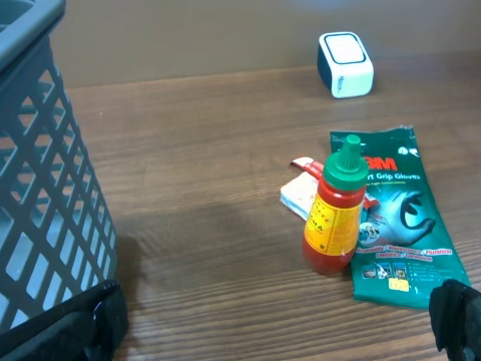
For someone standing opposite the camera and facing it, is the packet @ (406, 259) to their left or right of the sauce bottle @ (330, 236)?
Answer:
left
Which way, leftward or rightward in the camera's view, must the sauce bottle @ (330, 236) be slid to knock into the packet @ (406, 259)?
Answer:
rightward
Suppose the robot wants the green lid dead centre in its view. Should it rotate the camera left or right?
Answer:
right
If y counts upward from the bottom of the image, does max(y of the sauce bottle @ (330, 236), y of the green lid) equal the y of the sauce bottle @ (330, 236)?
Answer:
no
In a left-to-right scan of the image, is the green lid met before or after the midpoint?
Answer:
after
